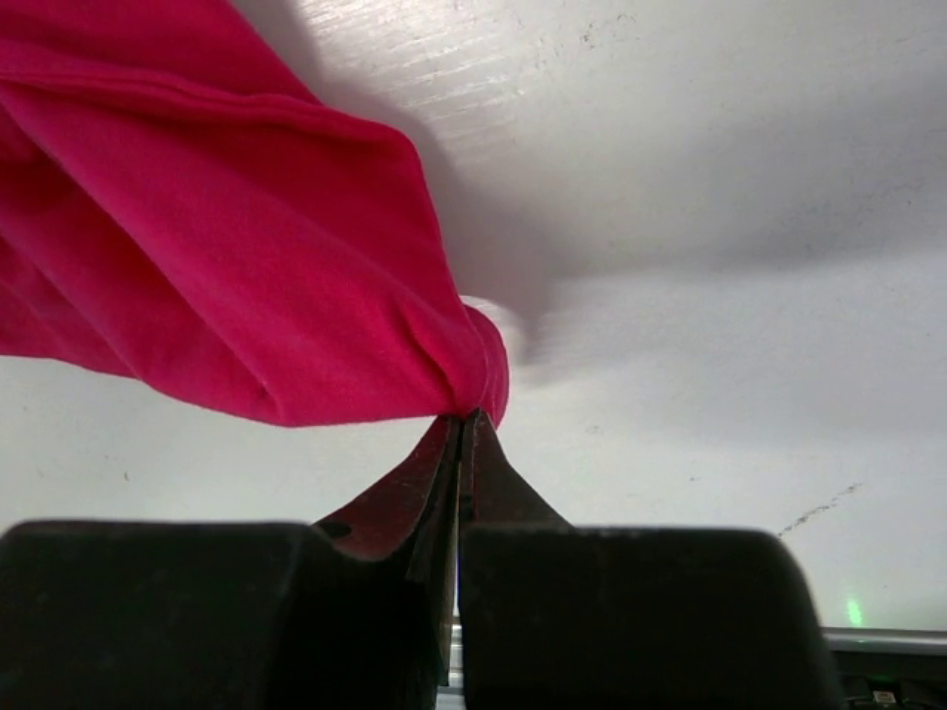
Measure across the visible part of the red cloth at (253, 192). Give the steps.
Physical size ≈ 11.9 cm
Opposite edges: (253, 33), (253, 417)
Size in pixels = 417 − 33 = 384 px
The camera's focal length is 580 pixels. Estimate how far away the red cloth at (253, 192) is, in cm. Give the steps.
Distance = focal length × physical size ÷ size in pixels = 580 × 11.9 ÷ 384 = 18.0 cm
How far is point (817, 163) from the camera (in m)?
0.15
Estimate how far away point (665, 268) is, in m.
0.18
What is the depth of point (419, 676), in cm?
7.2
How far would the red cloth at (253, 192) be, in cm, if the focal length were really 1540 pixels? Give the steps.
Distance = focal length × physical size ÷ size in pixels = 1540 × 11.9 ÷ 384 = 47.7 cm
